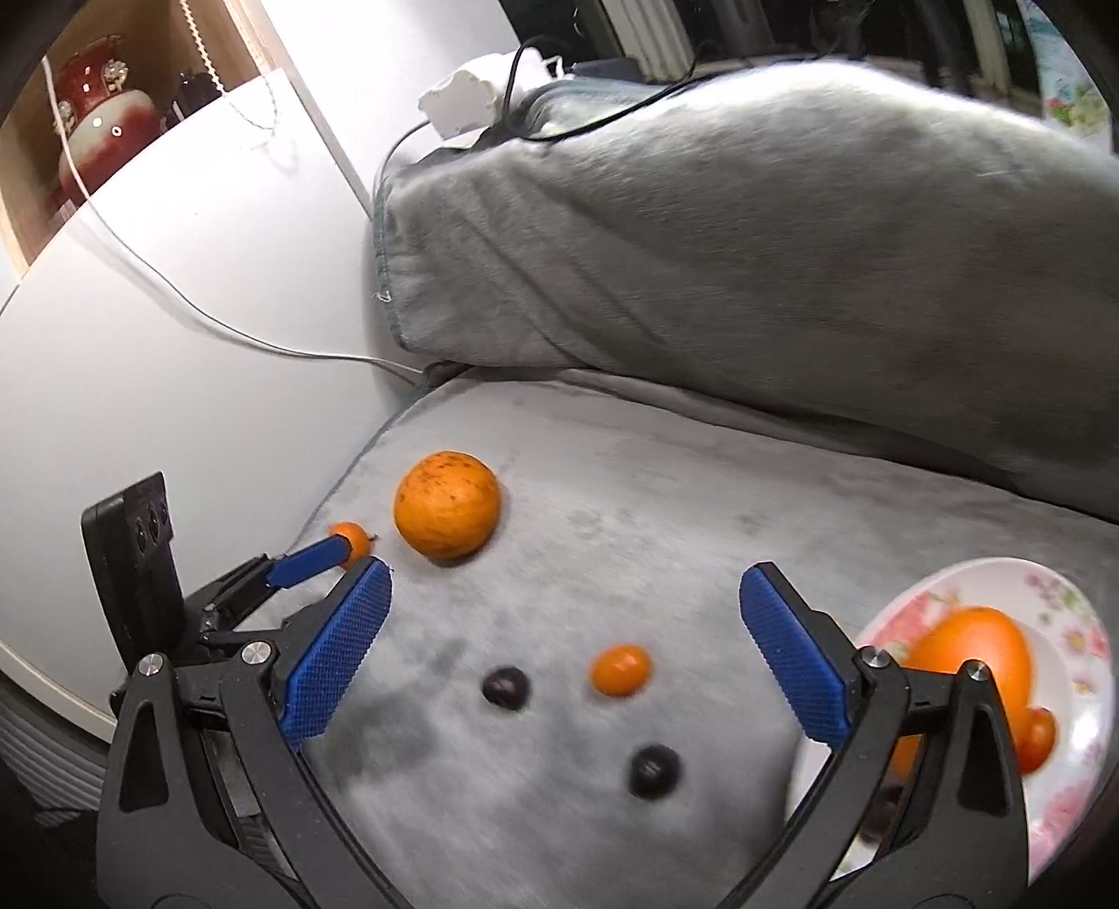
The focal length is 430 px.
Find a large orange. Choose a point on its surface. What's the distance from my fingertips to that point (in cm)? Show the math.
Where the fingertips would meet: at (565, 560), depth ≈ 12.9 cm
Large orange: at (448, 500), depth ≈ 25.1 cm
Ahead = object depth - fingertip depth = 25.1 - 12.9 = 12.2 cm
Right of the fingertips ≈ -6.9 cm
Down from the fingertips ≈ -0.1 cm
Total distance = sqrt(ahead^2 + right^2 + down^2) = sqrt(12.2^2 + (-6.9)^2 + (-0.1)^2) = 14.0 cm
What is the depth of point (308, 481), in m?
0.37
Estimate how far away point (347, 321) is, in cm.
37.2
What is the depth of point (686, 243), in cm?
18.6
